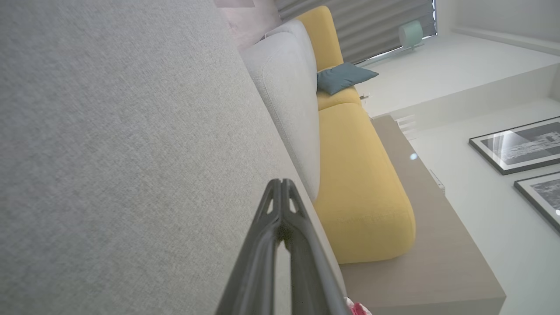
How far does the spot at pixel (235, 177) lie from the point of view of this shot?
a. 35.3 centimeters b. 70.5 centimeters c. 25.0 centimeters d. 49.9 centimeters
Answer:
c.
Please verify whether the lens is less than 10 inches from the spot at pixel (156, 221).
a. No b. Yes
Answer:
b.
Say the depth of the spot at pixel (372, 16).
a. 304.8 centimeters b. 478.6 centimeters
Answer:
a.
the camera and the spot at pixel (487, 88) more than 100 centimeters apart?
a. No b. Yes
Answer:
b.
